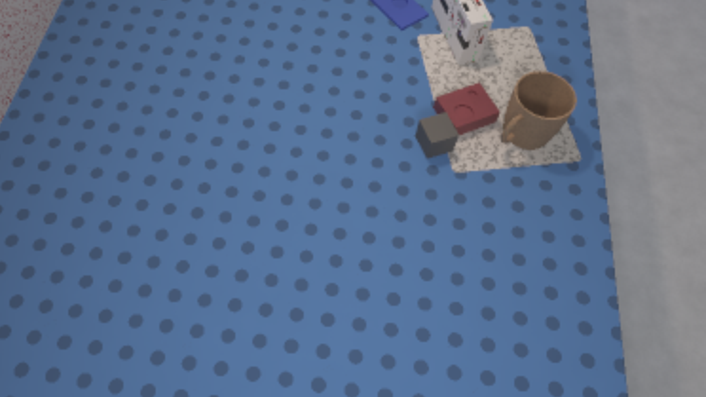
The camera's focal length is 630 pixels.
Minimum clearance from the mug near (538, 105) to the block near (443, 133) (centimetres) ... 6.6
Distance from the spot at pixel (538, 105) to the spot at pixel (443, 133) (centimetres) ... 18.8
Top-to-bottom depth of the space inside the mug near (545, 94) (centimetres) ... 9.7
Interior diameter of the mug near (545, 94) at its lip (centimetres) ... 8.7
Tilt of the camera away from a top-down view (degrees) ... 28
